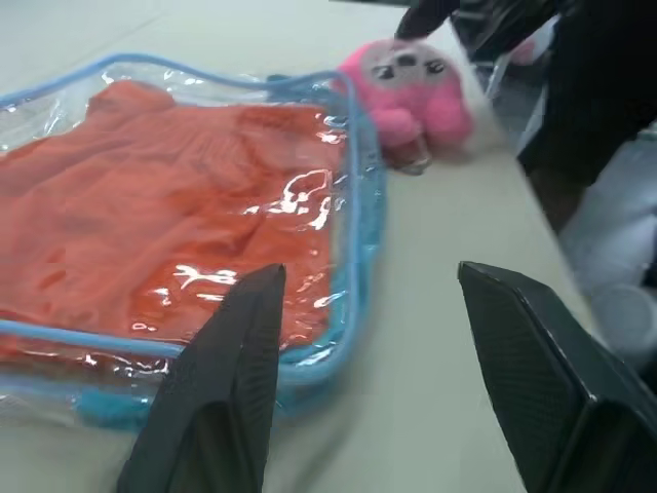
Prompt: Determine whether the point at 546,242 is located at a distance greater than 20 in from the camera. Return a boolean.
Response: false

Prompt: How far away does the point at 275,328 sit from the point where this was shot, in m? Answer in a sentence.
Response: Relative to the camera, the point at 275,328 sits at a depth of 0.085 m.

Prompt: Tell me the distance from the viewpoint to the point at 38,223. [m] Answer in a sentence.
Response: From the lens, the point at 38,223 is about 0.168 m away.

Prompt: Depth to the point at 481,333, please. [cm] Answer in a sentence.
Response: The depth of the point at 481,333 is 8.9 cm.

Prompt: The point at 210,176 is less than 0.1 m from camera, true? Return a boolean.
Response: false

